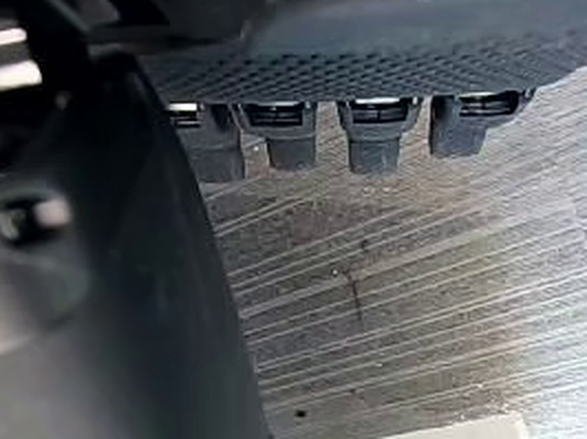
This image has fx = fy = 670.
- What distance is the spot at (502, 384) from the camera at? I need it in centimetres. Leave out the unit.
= 81.8
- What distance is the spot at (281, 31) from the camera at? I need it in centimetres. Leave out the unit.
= 7.3
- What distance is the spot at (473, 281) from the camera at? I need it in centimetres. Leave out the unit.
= 76.3
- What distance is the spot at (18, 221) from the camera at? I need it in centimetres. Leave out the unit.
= 4.2
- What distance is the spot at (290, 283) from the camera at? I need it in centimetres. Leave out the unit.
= 82.3
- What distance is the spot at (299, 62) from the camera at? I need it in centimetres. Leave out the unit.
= 8.3
